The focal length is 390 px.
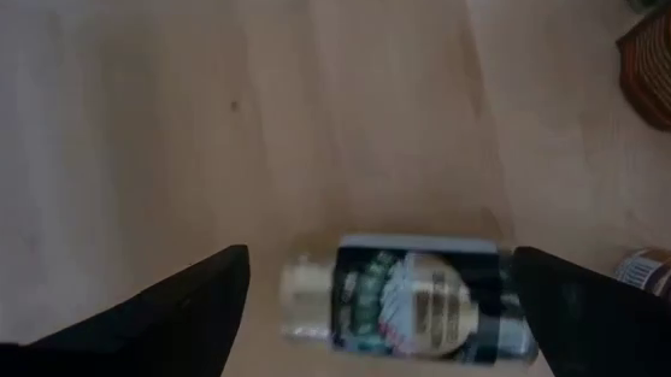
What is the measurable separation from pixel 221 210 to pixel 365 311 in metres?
0.122

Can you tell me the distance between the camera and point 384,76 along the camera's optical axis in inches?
8.78

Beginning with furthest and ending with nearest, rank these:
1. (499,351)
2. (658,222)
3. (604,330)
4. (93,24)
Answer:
(93,24) > (658,222) > (499,351) > (604,330)

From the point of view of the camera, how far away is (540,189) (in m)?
0.203

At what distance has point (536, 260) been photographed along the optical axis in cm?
9.4

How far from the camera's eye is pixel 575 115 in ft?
0.656

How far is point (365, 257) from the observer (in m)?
0.174

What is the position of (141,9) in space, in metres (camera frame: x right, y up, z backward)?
(-0.126, 0.117, -0.259)

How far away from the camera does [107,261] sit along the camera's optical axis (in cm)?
26.2

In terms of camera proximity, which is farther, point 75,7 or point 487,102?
point 75,7

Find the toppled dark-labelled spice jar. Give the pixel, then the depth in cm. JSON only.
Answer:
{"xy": [408, 300], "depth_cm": 16.2}

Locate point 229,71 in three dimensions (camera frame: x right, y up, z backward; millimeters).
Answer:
(-65, 72, -244)

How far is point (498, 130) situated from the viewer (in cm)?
20.9

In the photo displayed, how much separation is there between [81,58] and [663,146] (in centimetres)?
35.3

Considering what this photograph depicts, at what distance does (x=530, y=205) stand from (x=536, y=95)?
0.059 metres

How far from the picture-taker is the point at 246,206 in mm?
240

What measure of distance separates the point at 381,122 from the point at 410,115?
17 mm

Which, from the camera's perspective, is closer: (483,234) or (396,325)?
(396,325)
